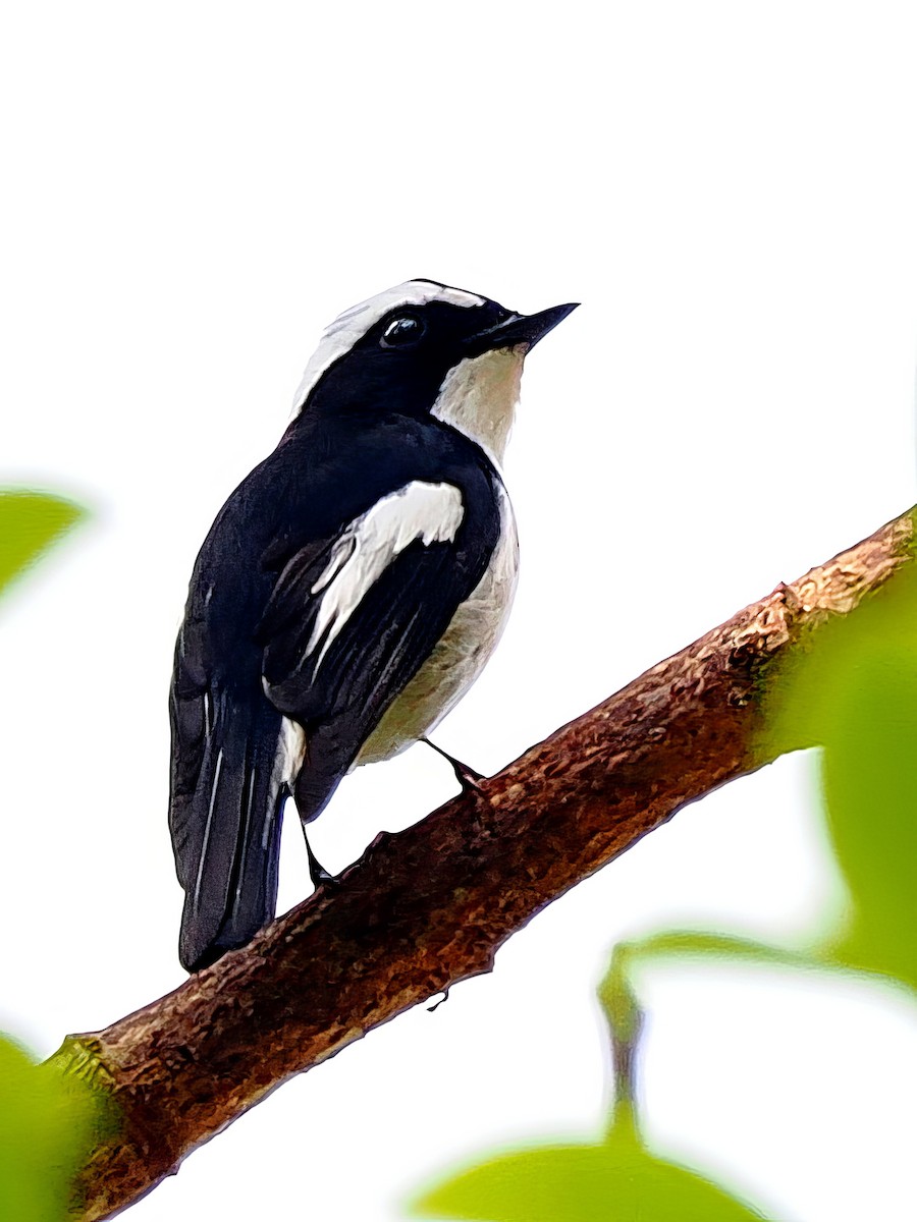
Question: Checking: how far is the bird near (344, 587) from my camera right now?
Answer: Its depth is about 0.288 meters.

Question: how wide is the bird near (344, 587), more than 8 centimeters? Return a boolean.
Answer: False

